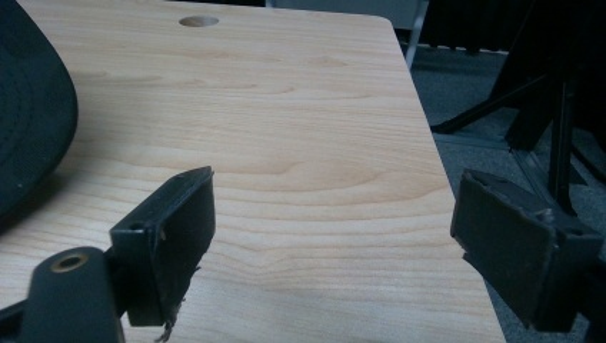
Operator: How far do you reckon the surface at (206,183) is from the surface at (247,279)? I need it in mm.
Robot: around 65 millimetres
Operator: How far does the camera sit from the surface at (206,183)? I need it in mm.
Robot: around 88 millimetres
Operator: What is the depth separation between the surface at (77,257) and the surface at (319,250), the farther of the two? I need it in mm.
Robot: around 87 millimetres
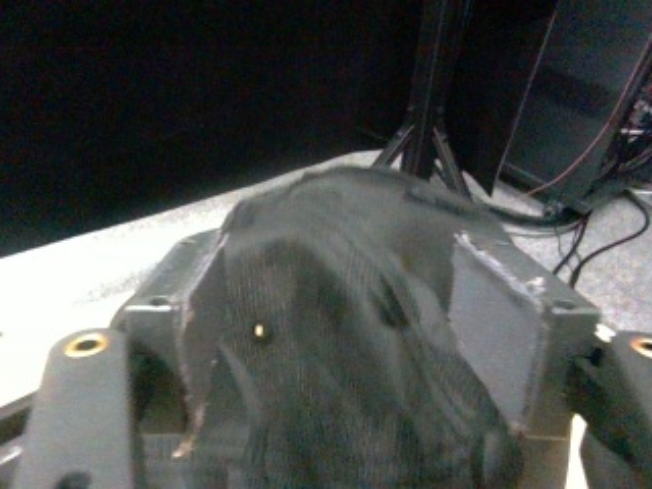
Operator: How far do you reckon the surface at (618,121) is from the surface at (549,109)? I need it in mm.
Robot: around 184 millimetres
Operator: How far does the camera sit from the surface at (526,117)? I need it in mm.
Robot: around 1417 millimetres
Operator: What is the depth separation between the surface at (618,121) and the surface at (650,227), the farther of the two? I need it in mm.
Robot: around 319 millimetres
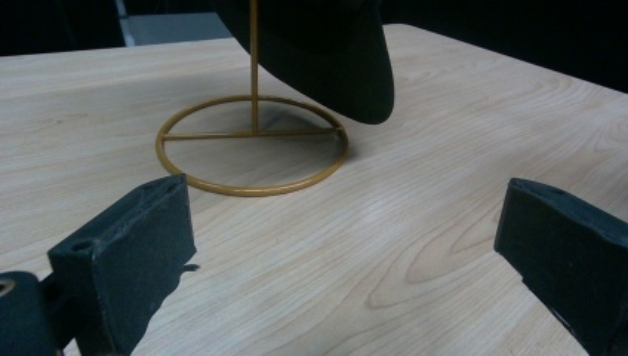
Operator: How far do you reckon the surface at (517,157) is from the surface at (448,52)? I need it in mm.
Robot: around 344 millimetres
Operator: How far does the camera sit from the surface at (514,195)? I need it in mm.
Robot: around 83 millimetres
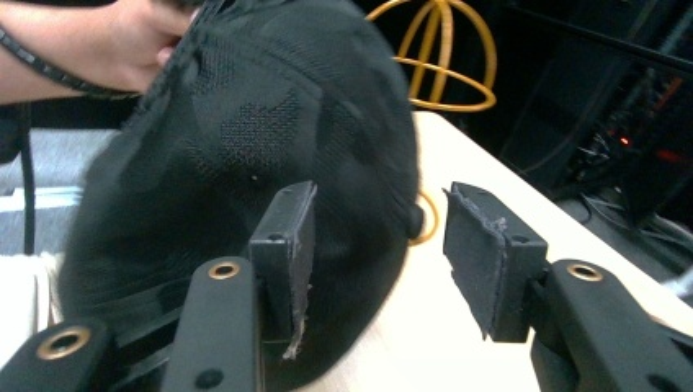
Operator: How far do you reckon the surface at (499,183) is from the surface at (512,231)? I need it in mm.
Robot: around 570 millimetres
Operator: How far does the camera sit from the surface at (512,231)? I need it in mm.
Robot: around 77 millimetres
